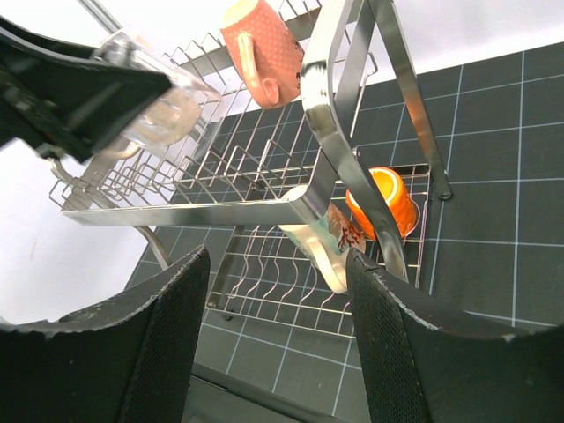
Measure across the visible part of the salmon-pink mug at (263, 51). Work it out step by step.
Real span ~ 6.0 cm
Endpoints: (235, 67), (291, 36)
Apparent span = sqrt((291 - 235)**2 + (67 - 36)**2) = 64 px
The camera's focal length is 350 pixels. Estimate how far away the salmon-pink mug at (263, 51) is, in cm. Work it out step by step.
Depth = focal length * real span / apparent span = 350 * 6.0 / 64 = 32.8 cm
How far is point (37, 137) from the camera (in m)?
0.218
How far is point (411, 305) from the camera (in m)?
0.085
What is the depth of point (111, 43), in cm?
25.2
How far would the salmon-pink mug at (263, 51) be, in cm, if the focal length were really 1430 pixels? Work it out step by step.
Depth = focal length * real span / apparent span = 1430 * 6.0 / 64 = 134.1 cm
